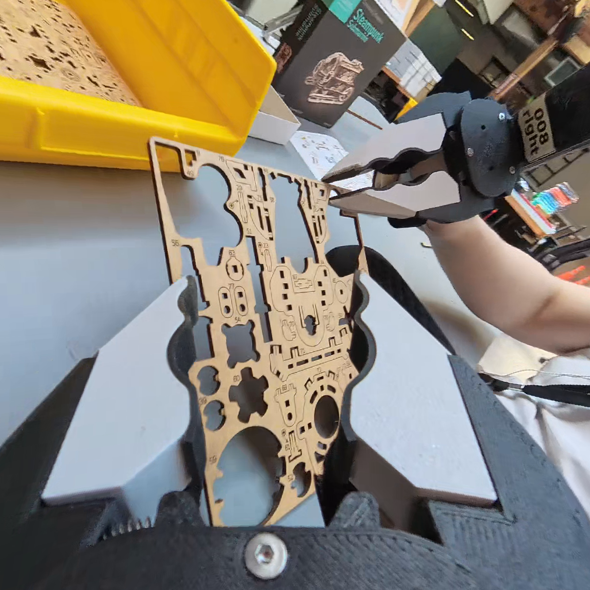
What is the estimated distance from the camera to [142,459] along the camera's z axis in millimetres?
64

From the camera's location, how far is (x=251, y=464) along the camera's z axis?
6.93 inches

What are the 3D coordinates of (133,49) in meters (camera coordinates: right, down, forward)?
(-0.133, -0.200, 0.293)

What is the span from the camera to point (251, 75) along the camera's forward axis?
0.825 ft

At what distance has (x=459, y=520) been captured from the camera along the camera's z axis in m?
0.058

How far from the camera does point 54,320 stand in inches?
6.06

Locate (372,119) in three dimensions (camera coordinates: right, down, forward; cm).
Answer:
(21.3, -49.2, 104.0)

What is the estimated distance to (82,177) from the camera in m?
0.215

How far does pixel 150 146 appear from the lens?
0.482 ft

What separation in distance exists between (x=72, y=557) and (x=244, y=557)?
26 mm

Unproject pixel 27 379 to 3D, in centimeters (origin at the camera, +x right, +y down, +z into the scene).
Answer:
(-10.6, 3.4, 13.4)

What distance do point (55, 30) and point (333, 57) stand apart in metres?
0.368

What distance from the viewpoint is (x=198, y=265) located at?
158mm

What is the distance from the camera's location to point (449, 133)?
0.275 meters

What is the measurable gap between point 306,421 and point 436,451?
131mm

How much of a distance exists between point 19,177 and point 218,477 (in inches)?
7.30
